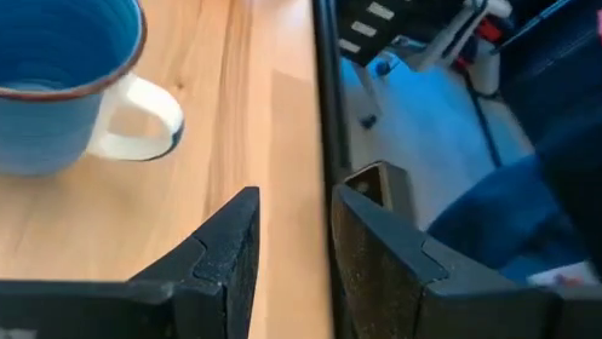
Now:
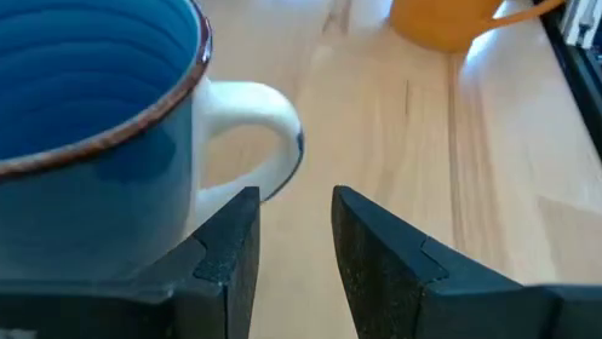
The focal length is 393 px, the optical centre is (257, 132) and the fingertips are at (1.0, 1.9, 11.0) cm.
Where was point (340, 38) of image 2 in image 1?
out of view
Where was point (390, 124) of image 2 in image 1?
[187, 15]
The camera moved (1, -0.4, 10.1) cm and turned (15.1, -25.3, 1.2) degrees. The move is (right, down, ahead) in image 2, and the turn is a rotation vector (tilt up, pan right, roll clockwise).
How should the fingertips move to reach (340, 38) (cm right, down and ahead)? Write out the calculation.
In image 1: out of view, so can't triangulate
Depth ≈ 30.1 cm
Right of the camera = (x - centre x) × depth / focal length = (340 - 257) × 30.1 / 393 = 6.4 cm
Down from the camera = (y - centre y) × depth / focal length = (38 - 132) × 30.1 / 393 = -7.2 cm
From the fingertips = (right, down, depth) - fingertips = (6.4, -7.2, 30.1) - (1.0, 1.9, 11.0) = (5.4, -9.1, 19.1) cm
Is that point where the fingertips would close? no
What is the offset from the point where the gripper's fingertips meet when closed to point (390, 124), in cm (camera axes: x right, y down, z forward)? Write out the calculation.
In image 1: (187, 15)
Lens distortion: small, but the shift is too small to rely on once the turn is undone
Depth ≈ 23.7 cm
Right of the camera = (x - centre x) × depth / focal length = (390 - 257) × 23.7 / 393 = 8.0 cm
Down from the camera = (y - centre y) × depth / focal length = (124 - 132) × 23.7 / 393 = -0.5 cm
From the fingertips = (right, down, depth) - fingertips = (8.0, -0.5, 23.7) - (1.0, 1.9, 11.0) = (7.0, -2.4, 12.7) cm
Is that point where the fingertips would close? no
